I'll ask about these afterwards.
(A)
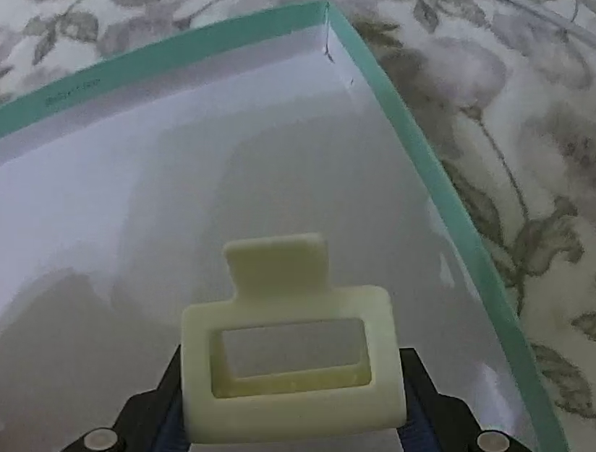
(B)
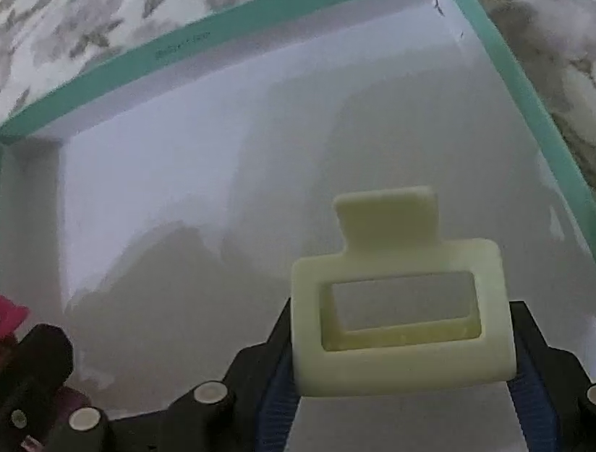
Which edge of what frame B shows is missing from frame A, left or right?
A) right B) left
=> B
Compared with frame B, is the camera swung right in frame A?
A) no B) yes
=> B
